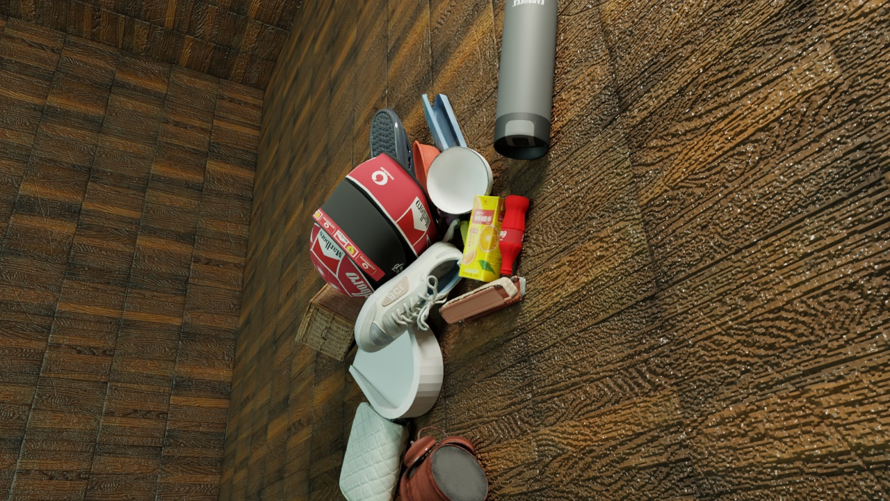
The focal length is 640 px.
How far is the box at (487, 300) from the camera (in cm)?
100.5
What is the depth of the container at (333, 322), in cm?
136.9
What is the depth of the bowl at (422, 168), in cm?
123.4
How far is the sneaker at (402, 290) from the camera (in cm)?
108.9
